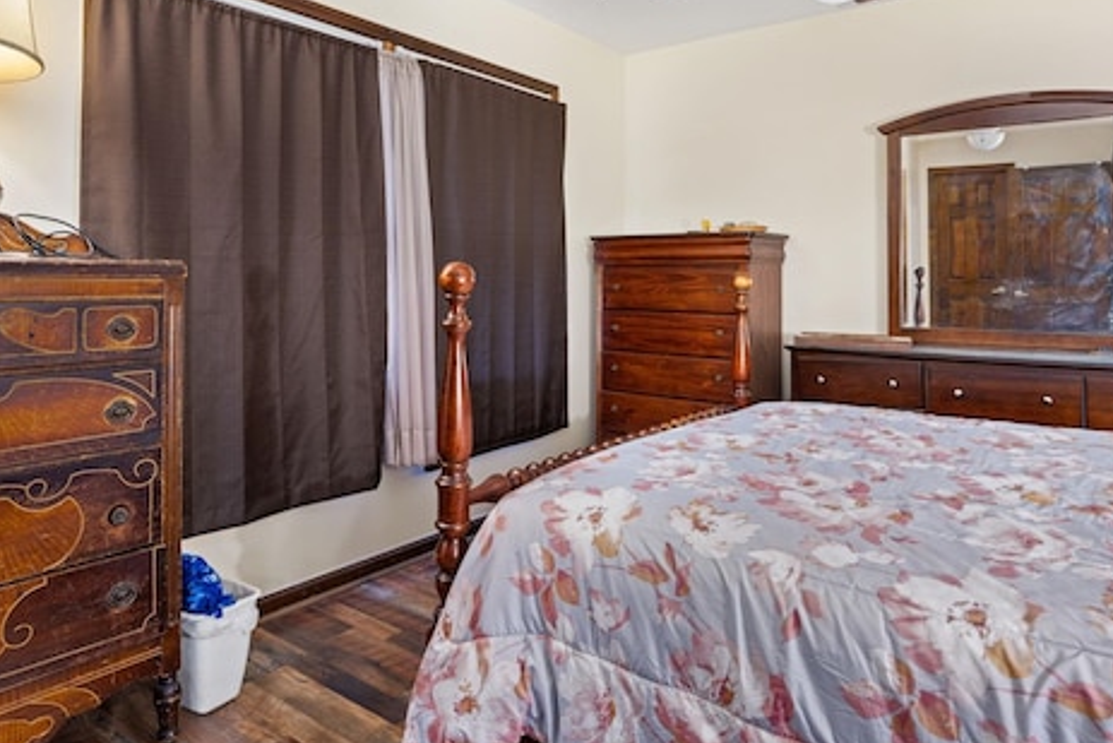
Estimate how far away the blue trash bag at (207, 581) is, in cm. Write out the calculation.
Opposite edges: (199, 554), (199, 615)
True size ≈ 17.6 cm
Size in the image = 615 - 554 = 61 px
Focal length ≈ 730 px
Depth = focal length · true size / size in the image = 730 · 17.6 / 61 = 210.6 cm
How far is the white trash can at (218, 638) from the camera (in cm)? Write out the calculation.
Opposite edges: (229, 580), (196, 714)
True size ≈ 37.9 cm
Size in the image = √((229 - 196)² + (714 - 580)²) = 138 px
Depth = focal length · true size / size in the image = 730 · 37.9 / 138 = 200.5 cm
